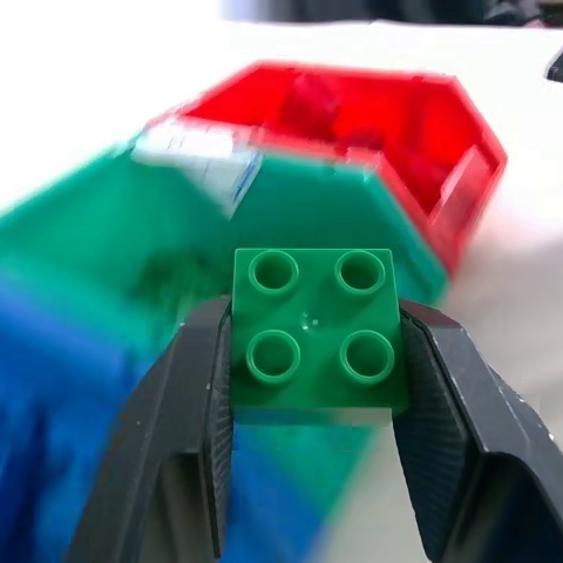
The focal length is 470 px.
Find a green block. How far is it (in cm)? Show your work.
Pixel: (317, 333)
Opposite edges: (319, 250), (319, 422)
Apparent size = 422 - 250 = 172 px
Actual size ~ 3.3 cm
Depth = focal length * actual size / apparent size = 470 * 3.3 / 172 = 9.0 cm
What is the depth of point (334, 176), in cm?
20.7
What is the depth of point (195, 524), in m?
0.061
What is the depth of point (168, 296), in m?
0.247
